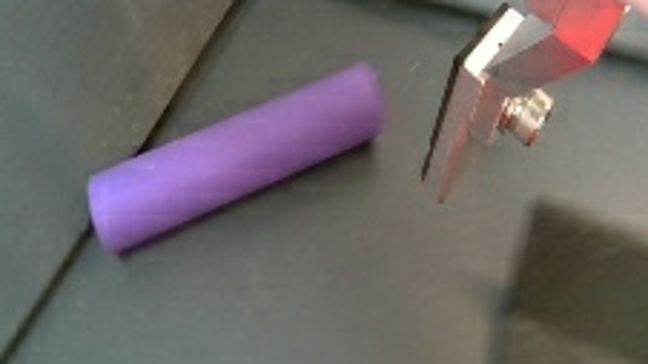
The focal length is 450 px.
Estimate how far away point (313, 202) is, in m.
0.24
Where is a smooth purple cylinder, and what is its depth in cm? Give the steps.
Pixel: (147, 196)
Opposite edges: (91, 221), (380, 93)
Span in pixels = √((380 − 91)² + (221 − 93)²) = 316 px
Actual span ≈ 15.1 cm
Distance from the camera = focal length × actual span / span in pixels = 450 × 15.1 / 316 = 21.5 cm
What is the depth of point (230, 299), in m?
0.22
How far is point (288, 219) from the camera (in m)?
0.24
